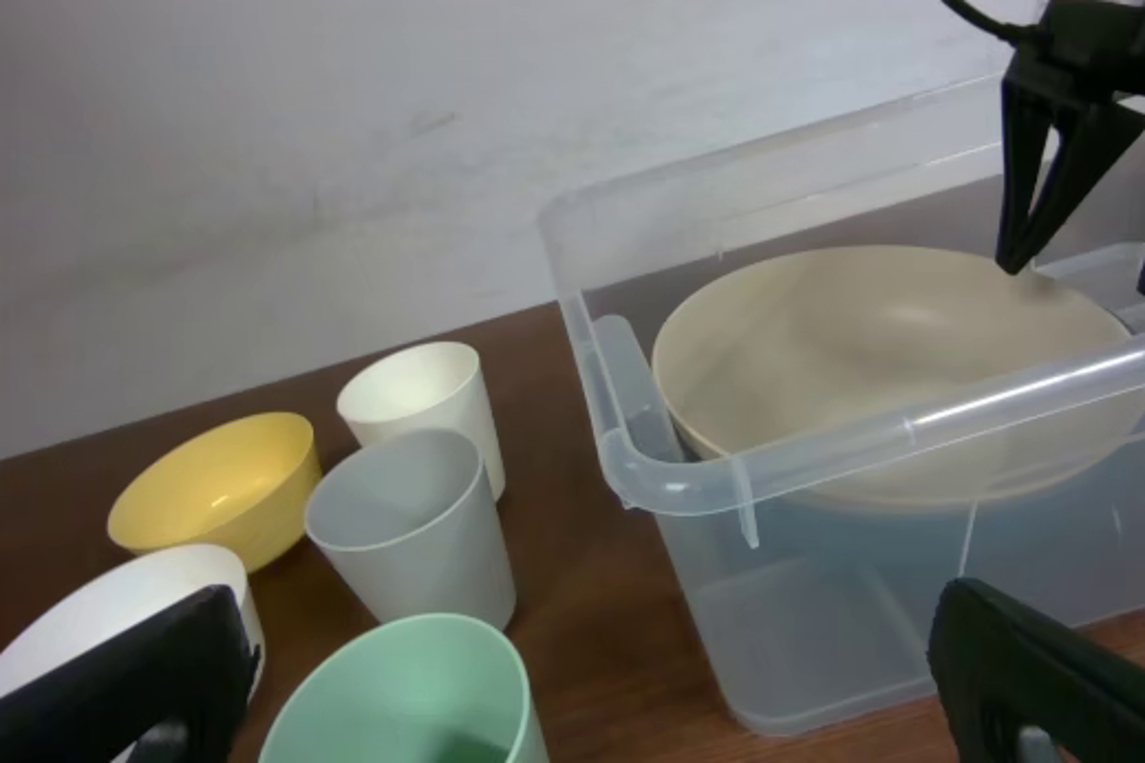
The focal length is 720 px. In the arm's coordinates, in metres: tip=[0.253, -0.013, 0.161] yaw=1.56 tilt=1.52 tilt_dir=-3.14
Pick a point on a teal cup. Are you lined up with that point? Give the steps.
Teal cup: at (415, 697)
Going straight down, the gripper lands: below the picture
Error right in the picture ≈ -0.089 m
Error up in the picture ≈ 0.084 m
Picture right, in the arm's axes = (cos(yaw), sin(yaw)) = (cos(1.56), sin(1.56)) = (0.011, 1.000)
Picture up, in the arm's axes = (-sin(yaw), cos(yaw)) = (-1.000, 0.011)
Move = error right × picture right + error up × picture up = -0.089 × (0.011, 1.000) + 0.084 × (-1.000, 0.011) = (-0.085, -0.088) m
New position = tip + move = (0.253, -0.013) + (-0.085, -0.088) = (0.168, -0.101) m
Distance to move = √((-0.085)² + (-0.088)²) = 0.122 m
Lined up (within 0.02 m)? 0.122 ≥ 0.02, so no
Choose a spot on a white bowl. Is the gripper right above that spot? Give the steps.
White bowl: at (157, 578)
Going straight down, the gripper lands: below the picture
Error right in the picture ≈ -0.260 m
Error up in the picture ≈ 0.192 m
Picture right, in the arm's axes = (cos(yaw), sin(yaw)) = (cos(1.56), sin(1.56)) = (0.011, 1.000)
Picture up, in the arm's axes = (-sin(yaw), cos(yaw)) = (-1.000, 0.011)
Move = error right × picture right + error up × picture up = -0.260 × (0.011, 1.000) + 0.192 × (-1.000, 0.011) = (-0.195, -0.258) m
New position = tip + move = (0.253, -0.013) + (-0.195, -0.258) = (0.058, -0.271) m
Distance to move = √((-0.195)² + (-0.258)²) = 0.323 m
Lined up (within 0.02 m)? 0.323 ≥ 0.02, so no
